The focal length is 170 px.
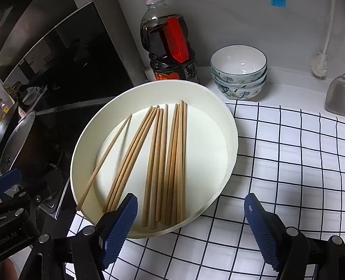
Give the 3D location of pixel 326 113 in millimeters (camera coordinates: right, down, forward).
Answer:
(352, -74, 273)

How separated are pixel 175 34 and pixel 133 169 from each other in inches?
9.89

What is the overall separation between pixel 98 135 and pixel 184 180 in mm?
209

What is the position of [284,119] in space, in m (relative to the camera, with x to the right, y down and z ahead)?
(0.213, -0.045, 0.278)

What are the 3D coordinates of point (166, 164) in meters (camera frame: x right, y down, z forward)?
(-0.011, 0.040, 0.283)

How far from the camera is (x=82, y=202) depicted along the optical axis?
0.711 feet

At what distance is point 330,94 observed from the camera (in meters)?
0.240

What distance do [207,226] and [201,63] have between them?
14.59 inches

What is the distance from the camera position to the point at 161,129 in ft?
1.059

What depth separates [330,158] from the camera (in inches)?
8.58

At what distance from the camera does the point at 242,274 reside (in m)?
0.169

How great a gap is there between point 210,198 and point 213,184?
0.021m

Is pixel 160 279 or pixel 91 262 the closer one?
pixel 91 262

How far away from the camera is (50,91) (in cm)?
51.8

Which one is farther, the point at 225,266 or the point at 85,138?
the point at 85,138

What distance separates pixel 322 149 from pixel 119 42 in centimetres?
49.2

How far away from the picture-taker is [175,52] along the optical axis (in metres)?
0.299

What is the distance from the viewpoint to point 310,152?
0.784 ft

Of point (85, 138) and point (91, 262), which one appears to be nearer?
point (91, 262)

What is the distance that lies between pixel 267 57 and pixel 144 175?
14.79 inches

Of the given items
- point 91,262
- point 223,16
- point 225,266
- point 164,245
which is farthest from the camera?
point 223,16

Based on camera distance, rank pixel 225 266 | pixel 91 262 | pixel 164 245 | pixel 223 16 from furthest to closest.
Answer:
pixel 223 16 > pixel 164 245 > pixel 225 266 > pixel 91 262

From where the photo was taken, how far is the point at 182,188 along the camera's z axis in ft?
0.806
